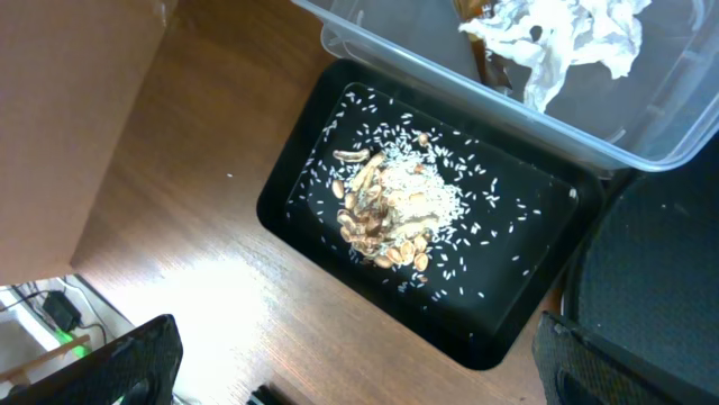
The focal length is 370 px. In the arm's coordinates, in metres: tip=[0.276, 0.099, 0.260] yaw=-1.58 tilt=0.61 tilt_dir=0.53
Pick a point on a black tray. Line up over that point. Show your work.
Black tray: pixel (470, 322)
Where the gripper would land: (454, 254)
Gap right in the picture ≈ 0.015 m
Gap up in the picture ≈ -0.063 m
Picture right, in the arm's axes = (cos(yaw), sin(yaw)) = (cos(-1.58), sin(-1.58)) = (-0.009, -1.000)
Picture up, in the arm's axes = (-sin(yaw), cos(yaw)) = (1.000, -0.009)
Move = gap right · picture right + gap up · picture up = 0.015 · (-0.009, -1.000) + (-0.063) · (1.000, -0.009) = (-0.063, -0.014) m
New position = tip + move = (0.276, 0.099) + (-0.063, -0.014) = (0.213, 0.085) m
Distance to move = √((-0.063)² + (-0.014)²) = 0.065 m
Already lined up (within 0.02 m)? 0.065 ≥ 0.02, so no
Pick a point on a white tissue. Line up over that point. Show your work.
White tissue: pixel (590, 27)
Where the gripper would land: (454, 254)
Gap right in the picture ≈ 0.108 m
Gap up in the picture ≈ 0.182 m
Picture right, in the arm's axes = (cos(yaw), sin(yaw)) = (cos(-1.58), sin(-1.58)) = (-0.009, -1.000)
Picture up, in the arm's axes = (-sin(yaw), cos(yaw)) = (1.000, -0.009)
Move = gap right · picture right + gap up · picture up = 0.108 · (-0.009, -1.000) + 0.182 · (1.000, -0.009) = (0.181, -0.110) m
New position = tip + move = (0.276, 0.099) + (0.181, -0.110) = (0.457, -0.011) m
Distance to move = √(0.181² + (-0.110)²) = 0.212 m
Already lined up (within 0.02 m)? 0.212 ≥ 0.02, so no
